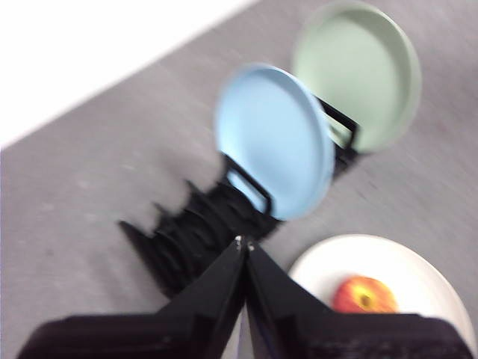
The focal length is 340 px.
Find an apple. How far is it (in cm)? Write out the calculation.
Location: (364, 295)
Opposite edges: (335, 293), (394, 295)
Apparent size = √((394 - 335)² + (295 - 293)²) = 59 px
Real size ≈ 6.0 cm
Depth = focal length × real size / apparent size = 340 × 6.0 / 59 = 34.6 cm
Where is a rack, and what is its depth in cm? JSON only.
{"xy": [194, 232], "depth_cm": 48.6}
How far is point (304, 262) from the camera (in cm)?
44.4
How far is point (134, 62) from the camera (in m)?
0.730
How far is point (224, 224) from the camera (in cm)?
48.7
